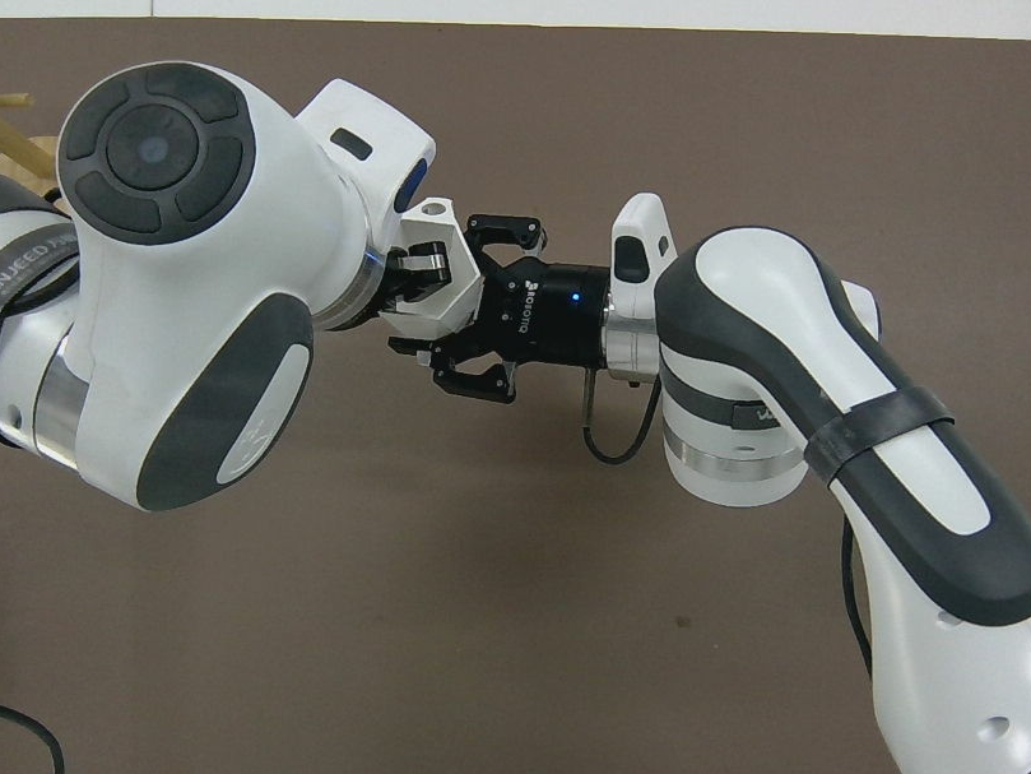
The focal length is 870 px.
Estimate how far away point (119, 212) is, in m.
0.299
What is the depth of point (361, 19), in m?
0.885
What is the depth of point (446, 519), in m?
0.845
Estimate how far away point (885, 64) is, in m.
0.883
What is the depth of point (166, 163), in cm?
30.2
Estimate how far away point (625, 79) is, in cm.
88.3
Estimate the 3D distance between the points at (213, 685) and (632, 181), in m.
0.642
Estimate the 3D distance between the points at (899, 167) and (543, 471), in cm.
47.4
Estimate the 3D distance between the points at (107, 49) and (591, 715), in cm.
82.2
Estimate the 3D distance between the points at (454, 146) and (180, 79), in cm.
59.6
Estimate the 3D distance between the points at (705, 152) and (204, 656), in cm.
70.0
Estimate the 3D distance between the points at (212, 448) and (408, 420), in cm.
50.1
